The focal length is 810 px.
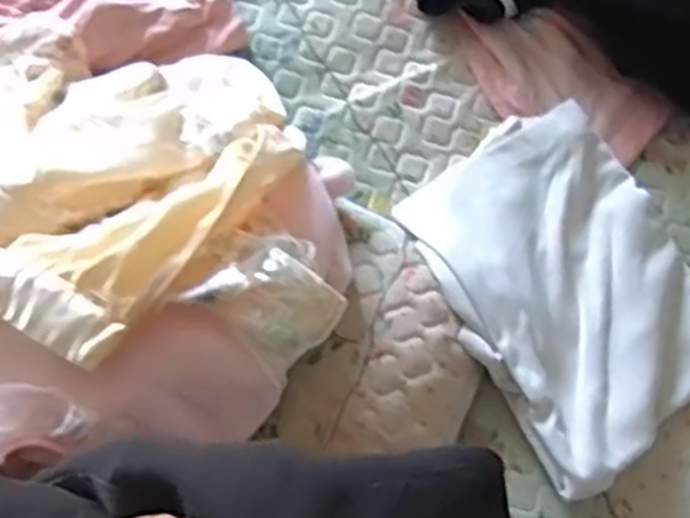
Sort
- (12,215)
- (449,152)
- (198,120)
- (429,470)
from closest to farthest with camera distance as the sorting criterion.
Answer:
1. (429,470)
2. (12,215)
3. (198,120)
4. (449,152)

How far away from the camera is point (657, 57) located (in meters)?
0.84

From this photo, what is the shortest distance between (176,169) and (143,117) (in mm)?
57

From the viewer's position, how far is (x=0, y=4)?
2.841ft

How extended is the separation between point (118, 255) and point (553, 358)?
397mm

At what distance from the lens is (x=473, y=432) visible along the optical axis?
73.9 centimetres

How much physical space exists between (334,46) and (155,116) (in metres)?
0.24

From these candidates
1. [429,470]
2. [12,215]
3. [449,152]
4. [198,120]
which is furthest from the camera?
[449,152]

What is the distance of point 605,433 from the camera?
0.71 meters

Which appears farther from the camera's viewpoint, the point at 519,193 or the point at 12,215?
the point at 519,193

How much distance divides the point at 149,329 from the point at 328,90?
0.38m

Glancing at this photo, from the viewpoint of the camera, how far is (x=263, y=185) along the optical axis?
2.240 ft

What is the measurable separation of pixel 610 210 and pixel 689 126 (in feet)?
0.51

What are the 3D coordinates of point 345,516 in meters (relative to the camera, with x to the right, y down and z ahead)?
(0.000, 0.128, 0.402)

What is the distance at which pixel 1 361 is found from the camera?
0.61 metres

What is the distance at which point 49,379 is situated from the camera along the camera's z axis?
59.6 cm

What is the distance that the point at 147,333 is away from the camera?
59.9 centimetres

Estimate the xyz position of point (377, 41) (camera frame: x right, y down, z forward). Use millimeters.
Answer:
(37, -243, 903)

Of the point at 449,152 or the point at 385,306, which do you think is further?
the point at 449,152

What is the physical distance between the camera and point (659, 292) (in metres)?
0.75

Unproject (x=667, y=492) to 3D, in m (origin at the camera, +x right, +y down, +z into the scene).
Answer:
(0.291, 0.211, 0.710)

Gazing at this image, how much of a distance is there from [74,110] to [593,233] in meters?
0.51

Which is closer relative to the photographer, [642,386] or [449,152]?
[642,386]
